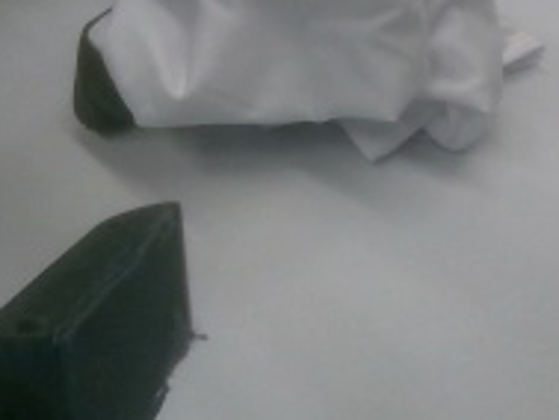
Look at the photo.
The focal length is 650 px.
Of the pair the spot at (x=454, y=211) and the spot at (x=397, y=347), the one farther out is the spot at (x=454, y=211).
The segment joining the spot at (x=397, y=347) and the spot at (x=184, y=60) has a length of 122 mm.
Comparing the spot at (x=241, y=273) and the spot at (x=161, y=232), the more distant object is the spot at (x=241, y=273).
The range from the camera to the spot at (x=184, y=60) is 229 mm.
